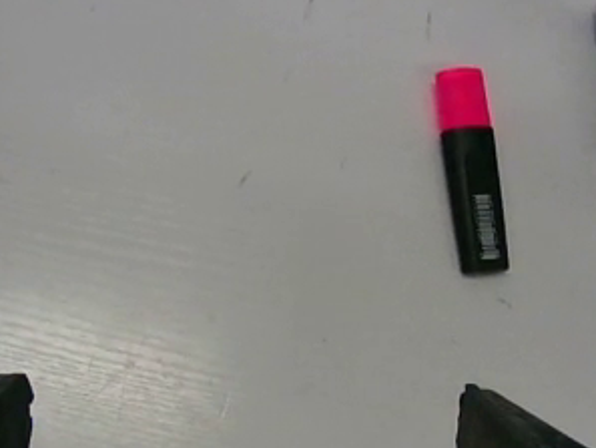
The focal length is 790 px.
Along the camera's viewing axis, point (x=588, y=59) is 0.445 metres out.
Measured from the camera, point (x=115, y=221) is 0.371 metres away.
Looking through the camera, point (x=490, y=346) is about 0.386 metres away.
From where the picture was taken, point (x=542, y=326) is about 0.394 metres away.
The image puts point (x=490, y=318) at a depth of 0.390 metres.
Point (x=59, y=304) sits 0.355 metres from the camera.
